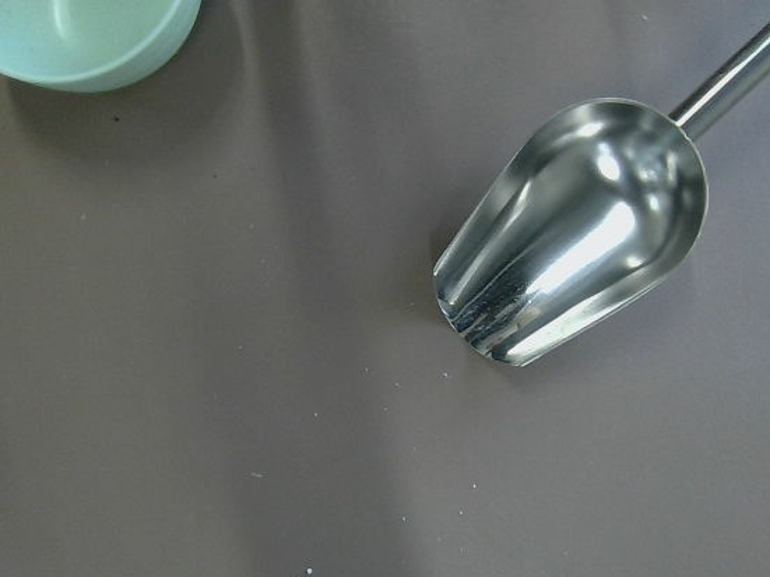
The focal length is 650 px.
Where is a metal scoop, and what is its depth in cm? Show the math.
Location: (597, 208)
Opposite edges: (581, 105), (703, 215)
Size in pixels = √((703 − 581)² + (215 − 105)²) = 164 px
True size ≈ 8.0 cm
Distance = focal length × true size / size in pixels = 650 × 8.0 / 164 = 31.7 cm
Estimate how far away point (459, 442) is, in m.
0.35
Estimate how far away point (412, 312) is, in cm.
35.6
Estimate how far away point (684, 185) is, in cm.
31.6
